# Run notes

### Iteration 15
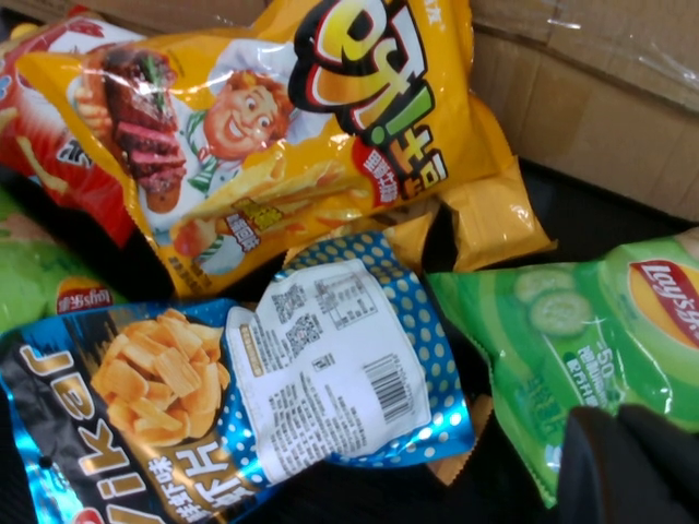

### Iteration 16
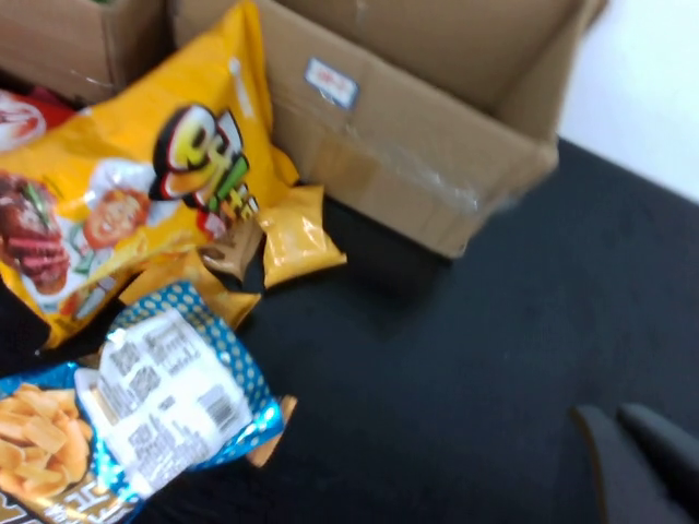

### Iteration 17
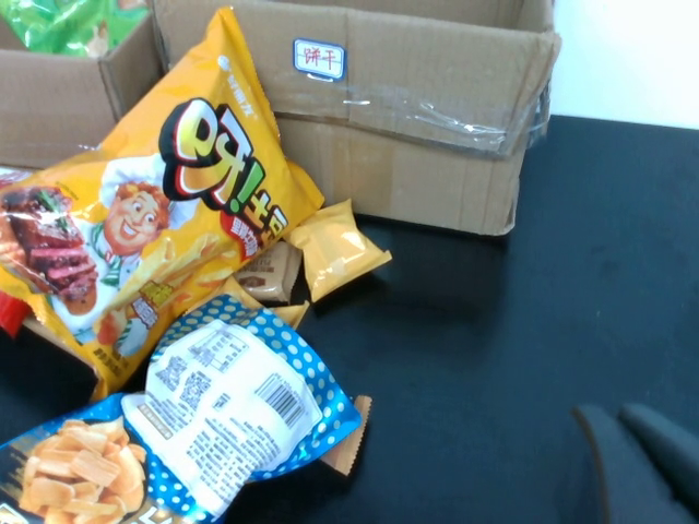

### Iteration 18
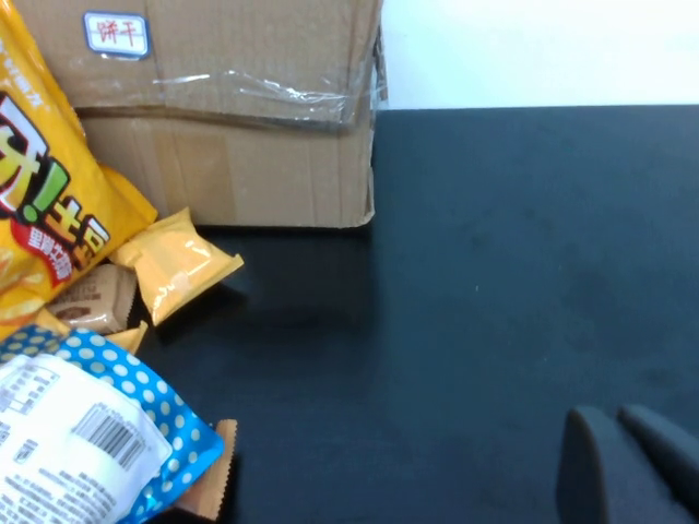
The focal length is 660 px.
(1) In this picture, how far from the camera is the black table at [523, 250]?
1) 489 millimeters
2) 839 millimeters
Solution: 1)
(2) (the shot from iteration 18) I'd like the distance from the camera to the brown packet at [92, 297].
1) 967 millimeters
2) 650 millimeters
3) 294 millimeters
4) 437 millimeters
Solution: 4)
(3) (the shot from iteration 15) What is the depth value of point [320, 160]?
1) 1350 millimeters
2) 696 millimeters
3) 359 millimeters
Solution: 3)
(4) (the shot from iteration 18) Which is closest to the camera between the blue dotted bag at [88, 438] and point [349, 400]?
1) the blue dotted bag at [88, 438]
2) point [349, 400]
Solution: 1)
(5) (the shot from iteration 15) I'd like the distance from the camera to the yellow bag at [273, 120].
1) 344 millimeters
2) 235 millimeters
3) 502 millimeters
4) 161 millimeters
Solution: 1)
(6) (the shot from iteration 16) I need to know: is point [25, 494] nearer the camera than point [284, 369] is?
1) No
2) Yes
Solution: 2)
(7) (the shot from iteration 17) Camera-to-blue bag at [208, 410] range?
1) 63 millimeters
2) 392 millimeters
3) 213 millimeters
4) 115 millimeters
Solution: 2)
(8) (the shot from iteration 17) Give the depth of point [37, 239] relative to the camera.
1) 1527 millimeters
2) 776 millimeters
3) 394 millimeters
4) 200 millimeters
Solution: 3)
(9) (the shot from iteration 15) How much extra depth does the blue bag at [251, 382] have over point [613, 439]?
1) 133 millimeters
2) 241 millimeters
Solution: 2)
